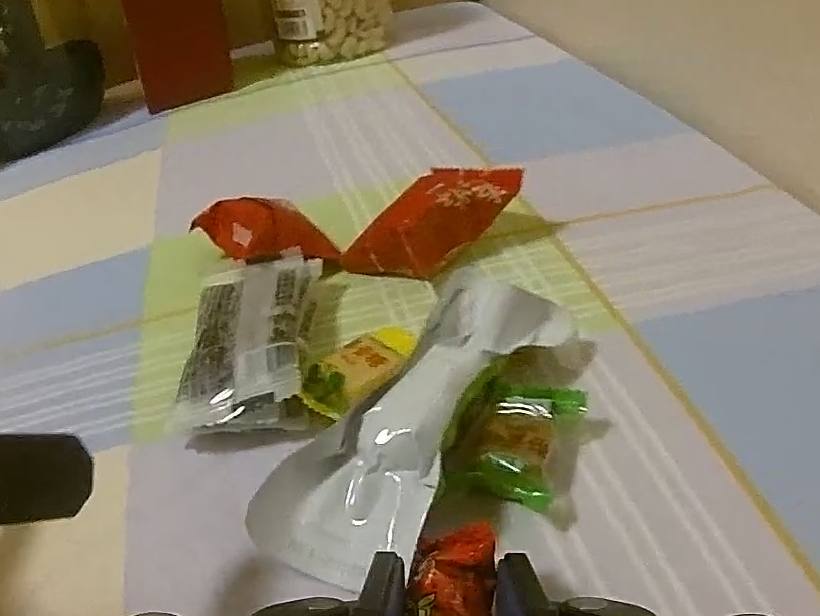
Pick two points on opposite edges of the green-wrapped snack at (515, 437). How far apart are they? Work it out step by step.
Physical size: about 2.6 cm
Edges: (466, 419), (552, 452)
Size in pixels = sqrt((552 - 466)^2 + (452 - 419)^2) = 92 px
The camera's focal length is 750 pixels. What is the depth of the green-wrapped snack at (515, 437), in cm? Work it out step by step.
Distance from the camera = focal length * physical size / size in pixels = 750 * 2.6 / 92 = 21.2 cm
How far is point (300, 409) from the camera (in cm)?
23.1
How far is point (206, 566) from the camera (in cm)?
19.7
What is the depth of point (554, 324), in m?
0.227
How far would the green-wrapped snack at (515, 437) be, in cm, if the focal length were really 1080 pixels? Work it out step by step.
Distance from the camera = focal length * physical size / size in pixels = 1080 * 2.6 / 92 = 30.5 cm
